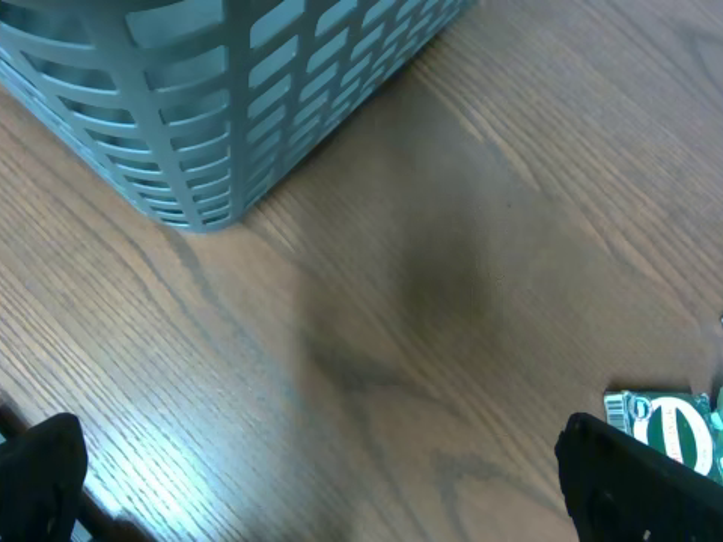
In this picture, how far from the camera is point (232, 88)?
Depth: 17.7 centimeters.
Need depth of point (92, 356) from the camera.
Looks like 30.6 centimeters.
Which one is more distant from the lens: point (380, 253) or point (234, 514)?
Point (380, 253) lies farther out.
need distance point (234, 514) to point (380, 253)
Looks like 20.1 centimeters.
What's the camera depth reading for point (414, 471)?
It's 32.8 centimeters away.
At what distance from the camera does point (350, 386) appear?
It's 33.4 centimeters away.
